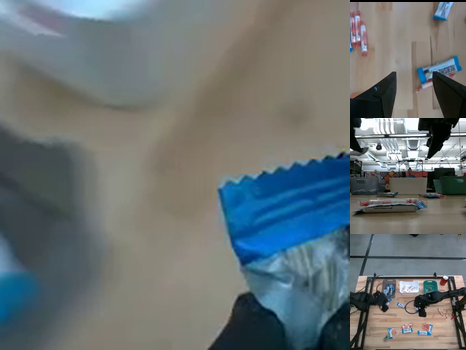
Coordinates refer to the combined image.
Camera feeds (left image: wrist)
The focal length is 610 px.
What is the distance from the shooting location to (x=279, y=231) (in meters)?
0.10

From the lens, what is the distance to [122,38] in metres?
0.27

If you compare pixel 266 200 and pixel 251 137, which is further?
pixel 251 137

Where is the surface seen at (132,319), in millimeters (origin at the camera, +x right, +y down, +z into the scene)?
(-19, 66, 278)

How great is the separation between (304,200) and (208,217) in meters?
0.20

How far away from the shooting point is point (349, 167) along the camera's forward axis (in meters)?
0.10

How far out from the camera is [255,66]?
334 mm

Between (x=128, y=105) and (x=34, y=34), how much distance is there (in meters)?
0.06

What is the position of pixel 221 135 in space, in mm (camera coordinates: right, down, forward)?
(25, -20, 317)

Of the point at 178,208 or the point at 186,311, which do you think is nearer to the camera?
the point at 186,311

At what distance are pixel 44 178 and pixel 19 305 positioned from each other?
0.07 m

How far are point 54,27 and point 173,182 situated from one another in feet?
0.30

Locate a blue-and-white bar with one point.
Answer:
(311, 240)

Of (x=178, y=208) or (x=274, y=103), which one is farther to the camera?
(x=274, y=103)

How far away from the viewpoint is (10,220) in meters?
0.30

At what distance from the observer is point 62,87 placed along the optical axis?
33.7 centimetres

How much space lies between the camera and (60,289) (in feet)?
0.94

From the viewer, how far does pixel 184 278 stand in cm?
28.4
